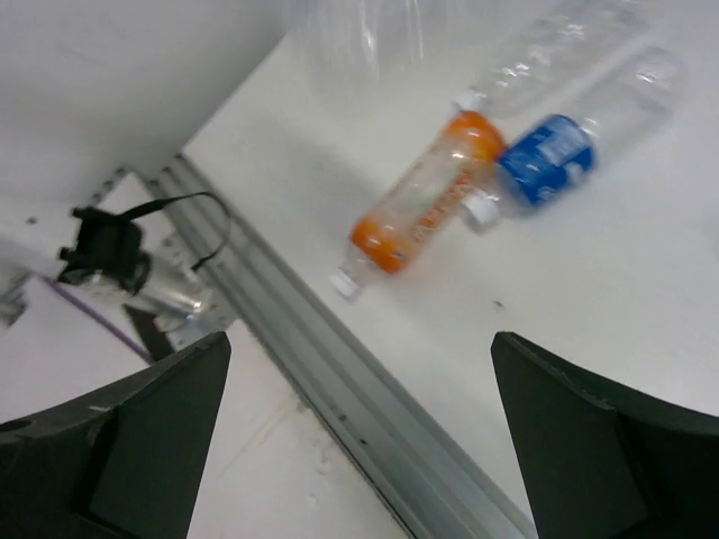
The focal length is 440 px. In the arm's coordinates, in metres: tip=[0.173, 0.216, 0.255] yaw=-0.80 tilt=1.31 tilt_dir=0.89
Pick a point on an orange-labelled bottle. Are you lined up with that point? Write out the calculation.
Orange-labelled bottle: pixel (433, 202)
Going straight down, the gripper lands at: (490, 423)
Gap right in the picture: about -0.021 m
Gap up in the picture: about 0.197 m
Picture right, in the arm's axes = (cos(yaw), sin(yaw)) = (cos(-0.80), sin(-0.80)) = (0.697, -0.717)
Picture up, in the arm's axes = (-sin(yaw), cos(yaw)) = (0.717, 0.697)
Move = gap right * picture right + gap up * picture up = -0.021 * (0.697, -0.717) + 0.197 * (0.717, 0.697) = (0.127, 0.152) m
New position = tip + move = (0.173, 0.216) + (0.127, 0.152) = (0.300, 0.368) m
Length of the move = sqrt(0.127^2 + 0.152^2) = 0.198 m
Lined up (within 0.02 m)? 0.198 >= 0.02, so no
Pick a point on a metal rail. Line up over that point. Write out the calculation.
Metal rail: pixel (338, 372)
Going straight down, the gripper lands at: (490, 423)
Gap right in the picture: about -0.144 m
Gap up in the picture: about 0.058 m
Picture right, in the arm's axes = (cos(yaw), sin(yaw)) = (cos(-0.80), sin(-0.80)) = (0.697, -0.717)
Picture up, in the arm's axes = (-sin(yaw), cos(yaw)) = (0.717, 0.697)
Move = gap right * picture right + gap up * picture up = -0.144 * (0.697, -0.717) + 0.058 * (0.717, 0.697) = (-0.059, 0.144) m
New position = tip + move = (0.173, 0.216) + (-0.059, 0.144) = (0.114, 0.360) m
Length of the move = sqrt((-0.059)^2 + 0.144^2) = 0.156 m
Lined up before the move (within 0.02 m)? 0.156 >= 0.02, so no
